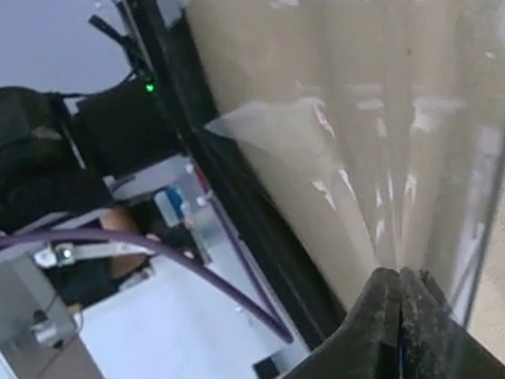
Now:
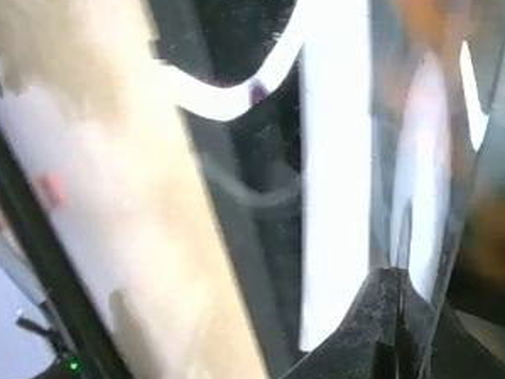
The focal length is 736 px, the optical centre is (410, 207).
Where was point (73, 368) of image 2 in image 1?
[149, 90]
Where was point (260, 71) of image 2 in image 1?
out of view
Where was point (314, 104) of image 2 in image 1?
out of view
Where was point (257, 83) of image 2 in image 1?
out of view
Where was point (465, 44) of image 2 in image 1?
out of view
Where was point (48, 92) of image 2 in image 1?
out of view
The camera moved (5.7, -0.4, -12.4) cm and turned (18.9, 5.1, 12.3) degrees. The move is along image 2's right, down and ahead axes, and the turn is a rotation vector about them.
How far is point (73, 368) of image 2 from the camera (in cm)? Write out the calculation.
Same point in image 1: (149, 90)
Lens distortion: small
Without the rotation = (149, 90) rotated by (-18.9, -5.1, -12.3) degrees = (75, 403)
Shift in y = 403 − 368 = 35 px
Pixels from centre = 403 − 207 = 196 px
Depth = (focal length × move down − pixels from centre × move ahead) / shift = (736 × (-0.4) − 196 × (-12.4)) / 35 = (-294.4 − (-2430.4)) / 35 = 2136 / 35 = 61.0 cm
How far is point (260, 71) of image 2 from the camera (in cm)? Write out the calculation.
Same point in image 1: out of view, so can't triangulate
Depth ≈ 17.1 cm
